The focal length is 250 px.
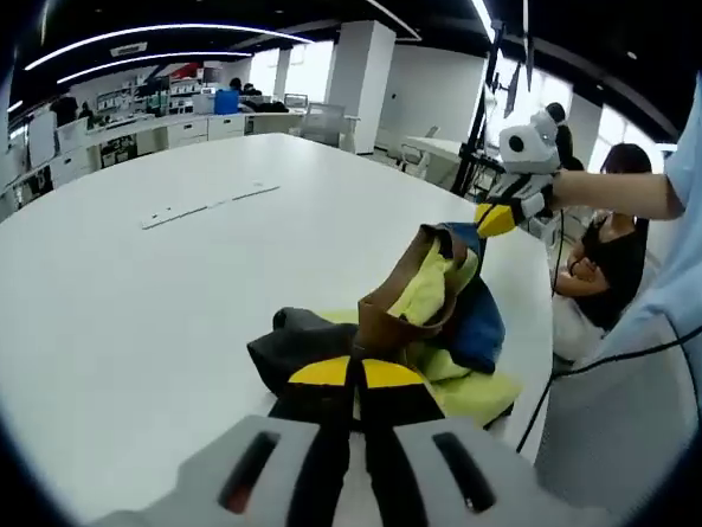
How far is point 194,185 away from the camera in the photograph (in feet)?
1.468

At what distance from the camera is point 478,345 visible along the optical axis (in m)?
0.180

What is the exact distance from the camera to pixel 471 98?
11.202 ft

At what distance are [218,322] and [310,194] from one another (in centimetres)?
34.1

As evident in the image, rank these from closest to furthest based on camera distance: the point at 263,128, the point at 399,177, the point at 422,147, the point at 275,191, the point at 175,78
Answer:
the point at 275,191, the point at 399,177, the point at 422,147, the point at 263,128, the point at 175,78

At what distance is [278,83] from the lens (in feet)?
15.840

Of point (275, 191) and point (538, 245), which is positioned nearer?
point (275, 191)

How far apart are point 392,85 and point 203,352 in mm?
5410

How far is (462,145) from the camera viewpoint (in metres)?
0.833

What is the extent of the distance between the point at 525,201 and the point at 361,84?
4.252 meters

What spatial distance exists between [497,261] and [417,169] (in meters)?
2.207

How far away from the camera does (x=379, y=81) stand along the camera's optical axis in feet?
11.617

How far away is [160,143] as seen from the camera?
64.67 inches

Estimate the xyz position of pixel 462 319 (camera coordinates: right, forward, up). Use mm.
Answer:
(100, 205, -51)

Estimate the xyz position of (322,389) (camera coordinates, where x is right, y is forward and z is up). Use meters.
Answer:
(-0.011, 0.089, -0.049)

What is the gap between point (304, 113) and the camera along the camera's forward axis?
2520mm

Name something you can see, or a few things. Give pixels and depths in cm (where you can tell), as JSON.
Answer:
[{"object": "seated person", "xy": [607, 254]}, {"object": "white table", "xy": [140, 319]}, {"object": "white pillar", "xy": [359, 82], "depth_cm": 336.1}, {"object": "crumpled garment", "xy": [430, 319], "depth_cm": 14.2}]

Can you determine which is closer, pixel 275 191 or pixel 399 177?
pixel 275 191
